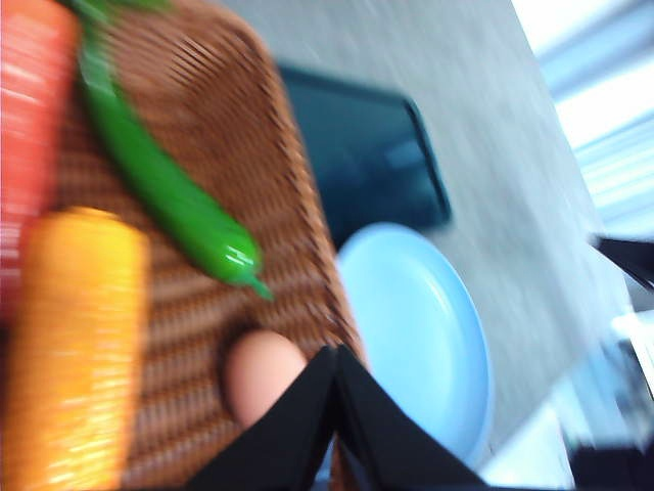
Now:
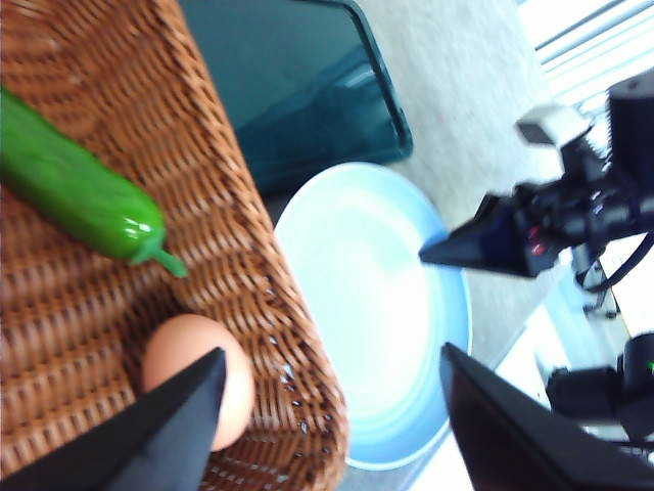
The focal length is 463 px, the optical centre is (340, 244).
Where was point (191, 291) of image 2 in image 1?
[265, 314]
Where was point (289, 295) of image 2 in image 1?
[346, 322]
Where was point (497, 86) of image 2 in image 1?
[532, 172]
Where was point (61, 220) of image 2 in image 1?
[184, 245]
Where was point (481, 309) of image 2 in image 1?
[509, 374]
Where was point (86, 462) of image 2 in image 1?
on the gripper
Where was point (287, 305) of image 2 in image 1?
[344, 331]
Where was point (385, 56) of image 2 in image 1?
[434, 142]
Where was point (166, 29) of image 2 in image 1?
[273, 112]
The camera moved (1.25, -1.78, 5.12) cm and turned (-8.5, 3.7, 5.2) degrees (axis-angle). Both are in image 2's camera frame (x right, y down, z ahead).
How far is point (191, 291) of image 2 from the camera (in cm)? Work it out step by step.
Match in image 1: (265, 314)
Lens distortion: small
With the camera's turn undone = (265, 314) rotated by (8.5, -3.7, -5.2) degrees = (239, 253)
Parallax in x = 239 − 191 = 48 px
Pixels from centre = 239 − 340 = -101 px
Depth = (focal length × move right − pixels from centre × move ahead) / parallax = (463 × 1.25 − (-101) × 5.12) / 48 = (578.75 − (-517.12)) / 48 = 1095.87 / 48 = 22.8 cm
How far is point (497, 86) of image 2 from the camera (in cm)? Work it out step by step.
Match in image 1: (532, 172)
Lens distortion: small
With the camera's turn undone = (532, 172) rotated by (8.5, -3.7, -5.2) degrees = (494, 86)
Parallax in x = 494 − 497 = -3 px, too small to triangulate
Estimated depth ≈ 68.8 cm
